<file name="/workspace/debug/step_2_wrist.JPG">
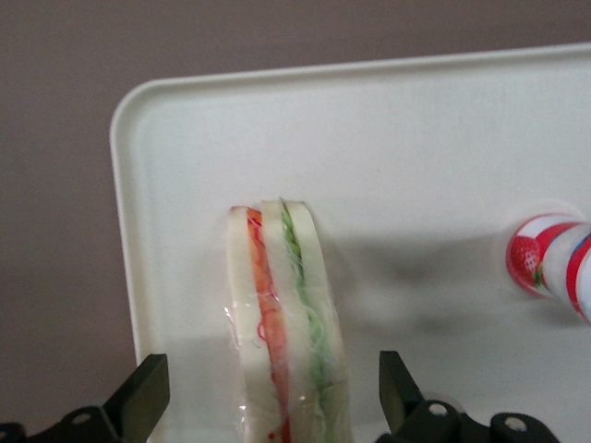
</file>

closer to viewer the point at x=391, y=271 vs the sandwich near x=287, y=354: The sandwich near x=287, y=354
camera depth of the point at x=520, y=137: 208 mm
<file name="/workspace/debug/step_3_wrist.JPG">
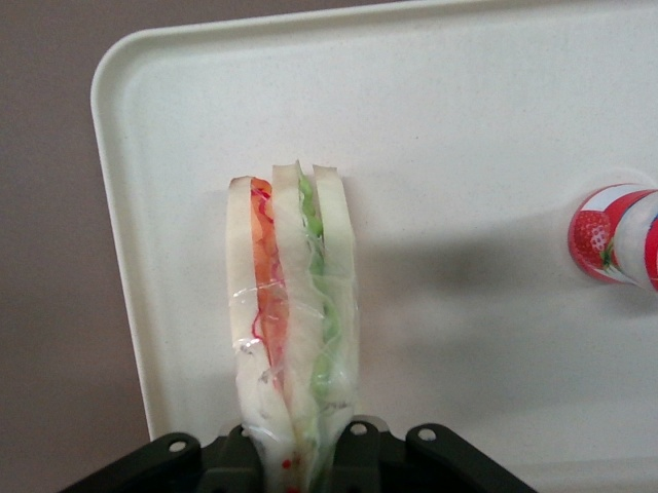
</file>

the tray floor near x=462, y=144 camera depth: 200 mm
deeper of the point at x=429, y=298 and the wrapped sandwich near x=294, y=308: The point at x=429, y=298
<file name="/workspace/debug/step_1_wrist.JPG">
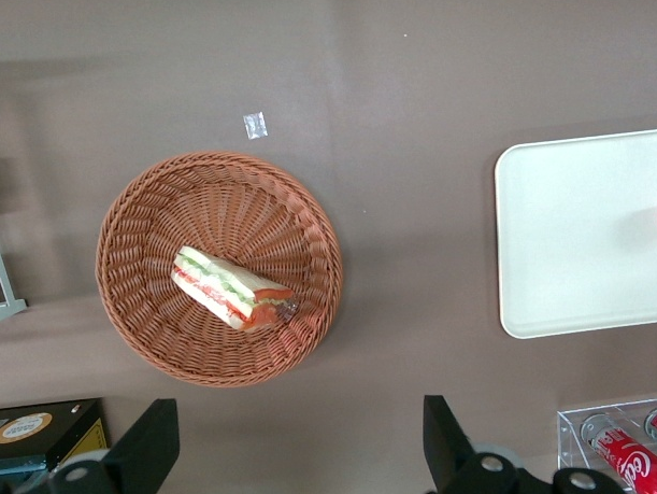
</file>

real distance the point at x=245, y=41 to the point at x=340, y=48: 116 mm
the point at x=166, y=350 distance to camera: 534 mm
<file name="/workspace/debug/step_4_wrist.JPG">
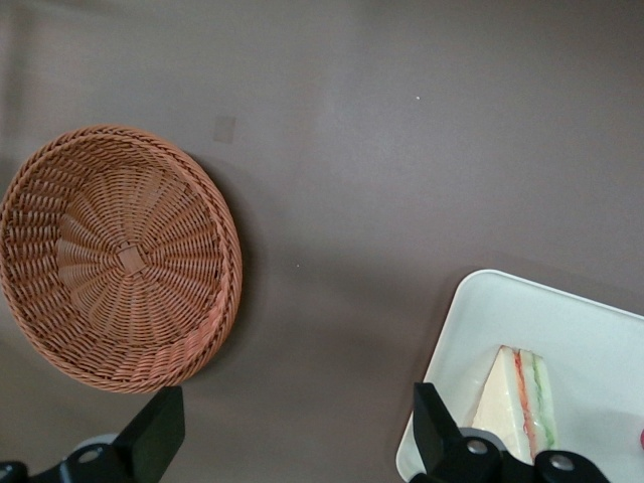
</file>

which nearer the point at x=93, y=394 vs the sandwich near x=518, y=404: The sandwich near x=518, y=404
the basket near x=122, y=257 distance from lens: 464 mm
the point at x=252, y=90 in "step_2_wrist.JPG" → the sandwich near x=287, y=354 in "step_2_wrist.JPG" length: 151 mm
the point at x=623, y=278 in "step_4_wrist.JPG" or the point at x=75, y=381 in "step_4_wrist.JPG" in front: The point at x=623, y=278 in "step_4_wrist.JPG"
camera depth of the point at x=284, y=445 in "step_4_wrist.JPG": 472 mm
